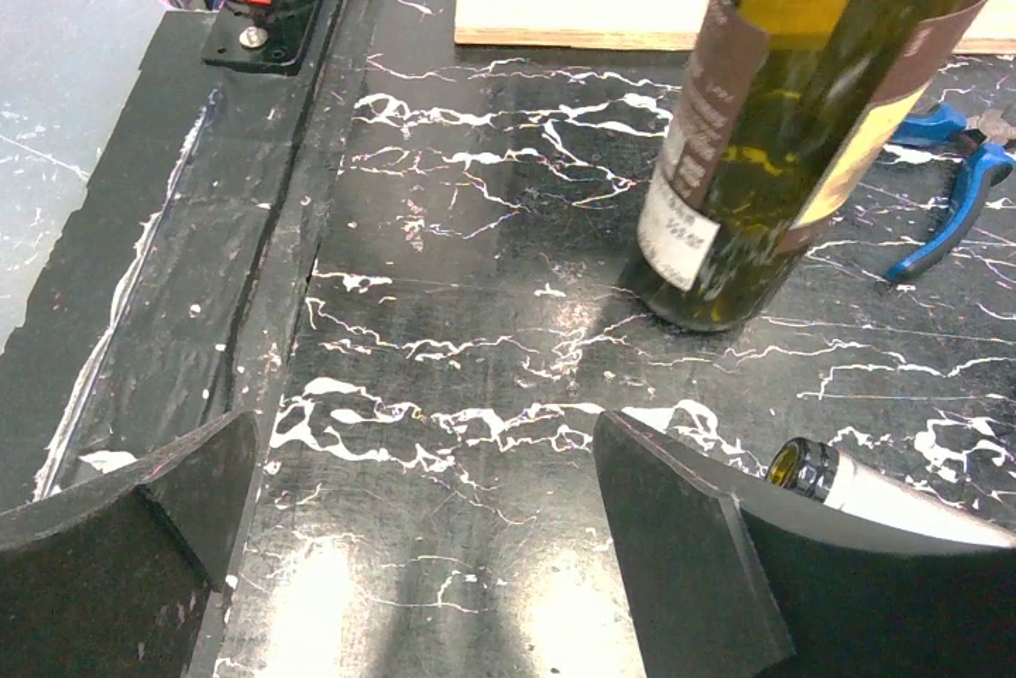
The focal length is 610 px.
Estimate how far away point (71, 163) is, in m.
0.386
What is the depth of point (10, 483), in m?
0.293
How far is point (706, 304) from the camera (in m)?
0.287
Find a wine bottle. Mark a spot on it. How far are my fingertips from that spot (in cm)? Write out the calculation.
Where the fingertips would meet: at (423, 423), depth ≈ 14.9 cm
Wine bottle: at (810, 71), depth ≈ 18.4 cm
Ahead = object depth - fingertip depth = 18.4 - 14.9 = 3.5 cm
Right of the fingertips ≈ 11.7 cm
Down from the fingertips ≈ -10.2 cm
Total distance = sqrt(ahead^2 + right^2 + down^2) = sqrt(3.5^2 + 11.7^2 + (-10.2)^2) = 15.9 cm
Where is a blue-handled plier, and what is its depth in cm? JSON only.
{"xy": [985, 137], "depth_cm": 35.1}
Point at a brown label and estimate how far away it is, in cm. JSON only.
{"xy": [727, 57], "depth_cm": 19.7}
